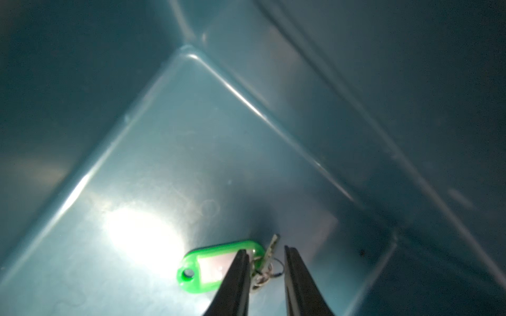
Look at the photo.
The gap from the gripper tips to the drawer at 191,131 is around 0.076 meters.
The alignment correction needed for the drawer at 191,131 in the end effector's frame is 0.039 meters to the left and 0.055 meters up.
